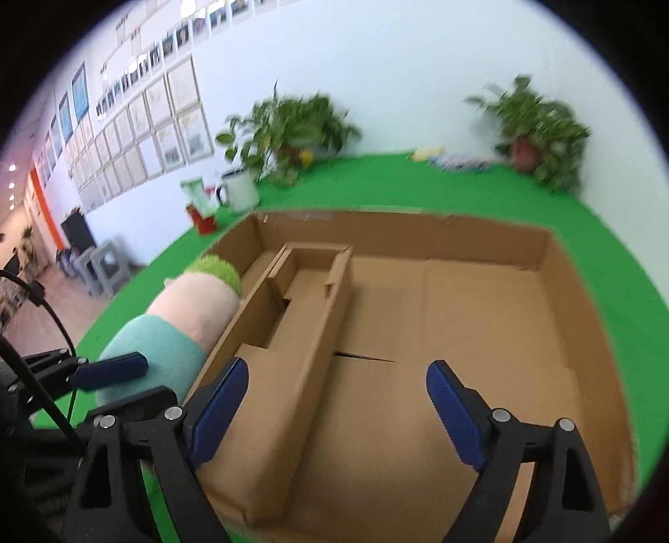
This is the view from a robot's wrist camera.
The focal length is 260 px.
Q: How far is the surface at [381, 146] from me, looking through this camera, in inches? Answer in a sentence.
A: That's 41 in.
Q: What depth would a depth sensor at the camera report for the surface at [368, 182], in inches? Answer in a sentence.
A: Its depth is about 29 in.
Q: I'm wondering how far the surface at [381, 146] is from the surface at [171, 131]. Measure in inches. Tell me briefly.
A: Straight line: 52 in.
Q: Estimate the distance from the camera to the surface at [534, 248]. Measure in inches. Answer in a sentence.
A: The surface at [534, 248] sits about 11 in away.
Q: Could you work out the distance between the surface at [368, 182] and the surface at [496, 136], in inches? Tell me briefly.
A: About 28 in, straight-line.
